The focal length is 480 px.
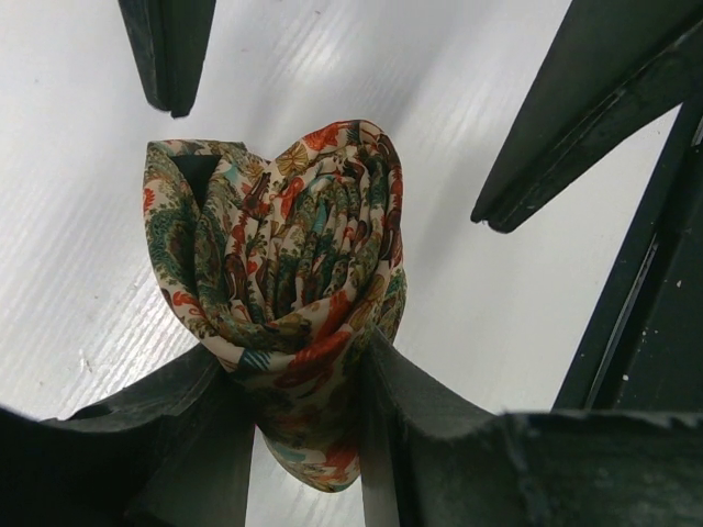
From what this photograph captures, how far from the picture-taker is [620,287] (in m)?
0.25

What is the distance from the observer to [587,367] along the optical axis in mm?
240

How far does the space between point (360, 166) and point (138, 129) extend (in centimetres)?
11.1

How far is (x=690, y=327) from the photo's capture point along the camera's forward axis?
0.25 m

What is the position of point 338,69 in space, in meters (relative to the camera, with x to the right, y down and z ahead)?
(-0.006, -0.091, 0.223)

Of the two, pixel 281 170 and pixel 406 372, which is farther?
pixel 281 170

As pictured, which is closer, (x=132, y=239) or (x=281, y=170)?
(x=281, y=170)

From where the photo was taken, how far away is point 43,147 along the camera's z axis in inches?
7.49

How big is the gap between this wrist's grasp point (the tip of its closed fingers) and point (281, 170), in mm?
49

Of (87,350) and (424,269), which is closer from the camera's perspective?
(87,350)

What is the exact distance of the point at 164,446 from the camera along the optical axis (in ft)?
0.21

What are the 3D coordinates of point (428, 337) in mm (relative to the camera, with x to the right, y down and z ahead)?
(35, 34, 220)

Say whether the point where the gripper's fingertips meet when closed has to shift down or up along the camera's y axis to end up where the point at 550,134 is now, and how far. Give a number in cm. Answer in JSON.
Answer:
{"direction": "up", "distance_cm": 4.5}

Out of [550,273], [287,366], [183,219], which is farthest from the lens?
[550,273]

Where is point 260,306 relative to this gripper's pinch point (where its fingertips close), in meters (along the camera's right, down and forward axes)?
(-0.008, -0.008, -0.033)

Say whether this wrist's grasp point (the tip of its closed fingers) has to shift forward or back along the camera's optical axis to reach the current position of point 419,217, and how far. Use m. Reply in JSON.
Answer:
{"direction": "forward", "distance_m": 0.076}

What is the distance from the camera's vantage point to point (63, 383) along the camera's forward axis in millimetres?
183

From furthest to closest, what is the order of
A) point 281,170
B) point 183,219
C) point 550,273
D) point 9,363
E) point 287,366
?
point 550,273, point 9,363, point 281,170, point 183,219, point 287,366

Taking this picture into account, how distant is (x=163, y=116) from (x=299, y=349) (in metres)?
0.15

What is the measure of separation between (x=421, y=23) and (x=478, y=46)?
1.22 inches

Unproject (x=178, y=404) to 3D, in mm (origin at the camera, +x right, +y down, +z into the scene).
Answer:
(-29, 23, 76)

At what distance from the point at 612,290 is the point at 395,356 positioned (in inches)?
7.40

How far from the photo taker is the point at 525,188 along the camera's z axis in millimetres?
113

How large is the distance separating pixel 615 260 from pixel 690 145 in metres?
0.08

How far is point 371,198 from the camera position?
0.13 metres

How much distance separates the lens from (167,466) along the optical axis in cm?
6.5

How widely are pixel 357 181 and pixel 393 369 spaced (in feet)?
0.22
